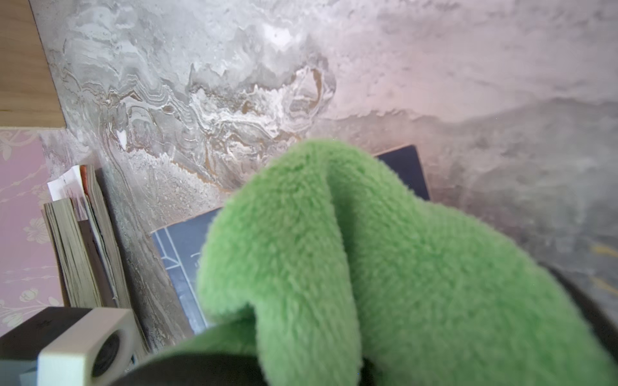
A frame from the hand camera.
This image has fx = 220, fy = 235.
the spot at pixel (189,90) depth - 14.2cm
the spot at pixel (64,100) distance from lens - 28.1cm
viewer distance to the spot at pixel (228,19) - 11.5cm
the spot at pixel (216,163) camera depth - 14.1cm
